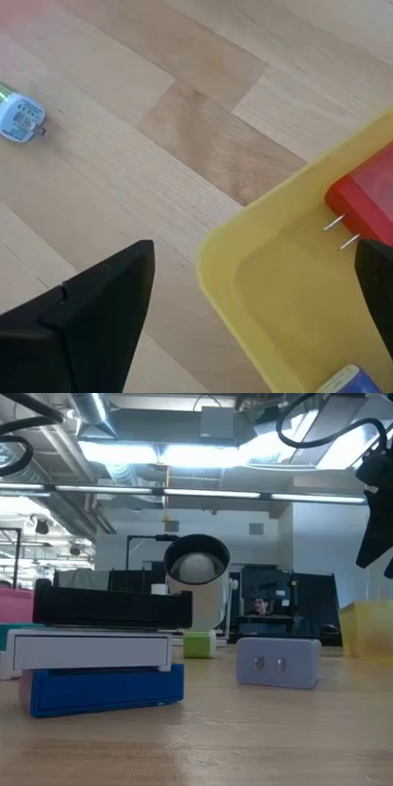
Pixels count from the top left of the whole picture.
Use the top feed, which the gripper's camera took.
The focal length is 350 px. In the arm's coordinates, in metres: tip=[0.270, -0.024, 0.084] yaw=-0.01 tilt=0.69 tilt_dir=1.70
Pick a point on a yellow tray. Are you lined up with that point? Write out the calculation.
Yellow tray: at (283, 262)
Where the gripper would land if lowered vertically: (266, 283)
Offset right in the image ≈ 0.011 m
Offset up in the image ≈ 0.012 m
Image right, in the arm's axes = (cos(yaw), sin(yaw)) = (cos(-0.01), sin(-0.01)) = (1.000, -0.010)
Image up, in the arm's axes = (-sin(yaw), cos(yaw)) = (0.010, 1.000)
Move = offset right × image right + offset up × image up = 0.011 × (1.000, -0.010) + 0.012 × (0.010, 1.000) = (0.011, 0.012) m
Target = tip + move = (0.270, -0.024) + (0.011, 0.012) = (0.281, -0.012) m
Length of the move = √(0.011² + 0.012²) = 0.016 m
Lined up (within 0.02 m)? 0.016 < 0.02, so yes
